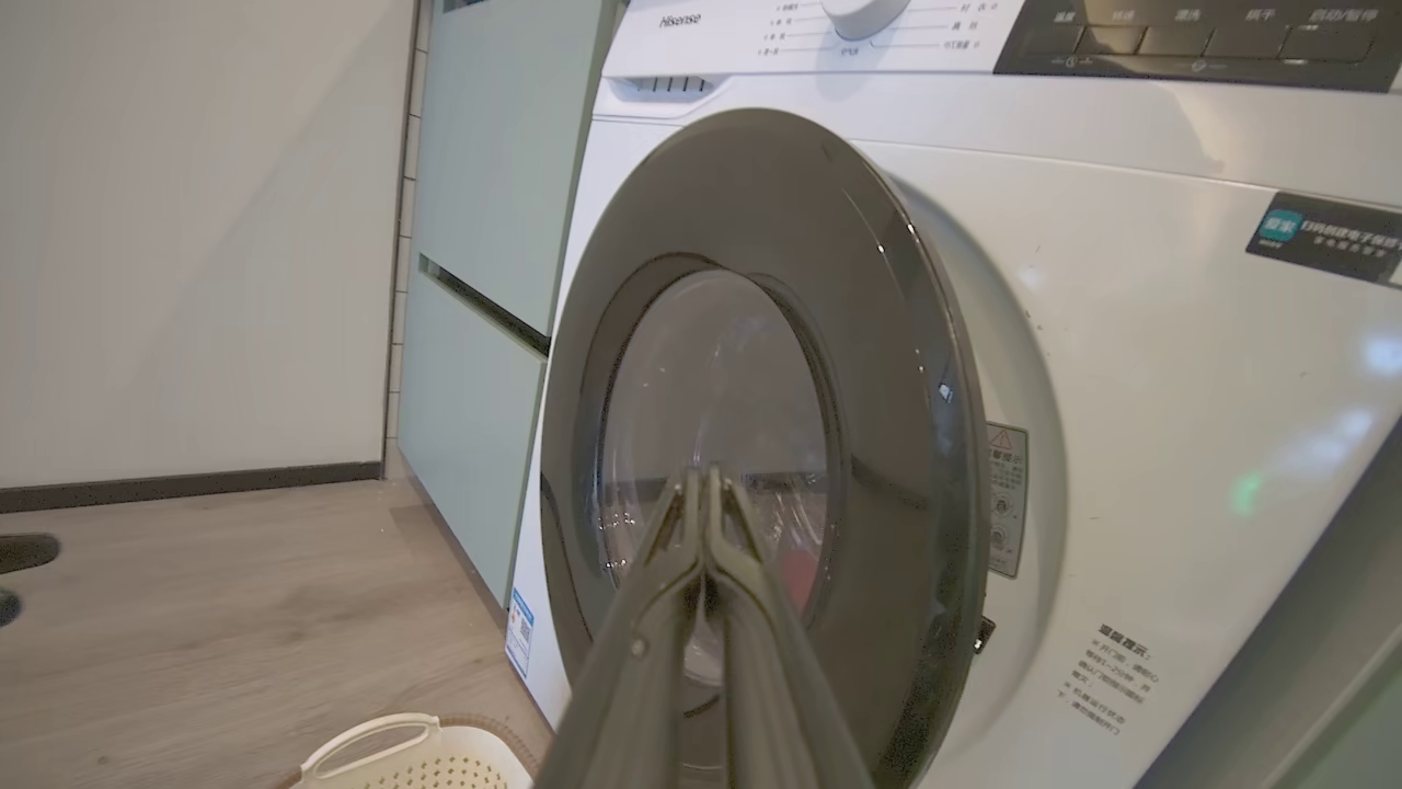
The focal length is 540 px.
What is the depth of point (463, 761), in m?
0.541
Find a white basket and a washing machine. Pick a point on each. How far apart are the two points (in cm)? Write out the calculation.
White basket: pixel (455, 757), depth ≈ 53.7 cm
Washing machine: pixel (980, 281), depth ≈ 29.8 cm
Offset across the image ≈ 59.8 cm
Depth offset = 53.7 - 29.8 = 23.9 cm
Straight-line distance = √(offset across the image² + depth offset²) = √(59.8² + 23.9²) = 64.4 cm
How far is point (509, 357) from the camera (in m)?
0.727
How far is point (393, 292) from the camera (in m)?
1.058
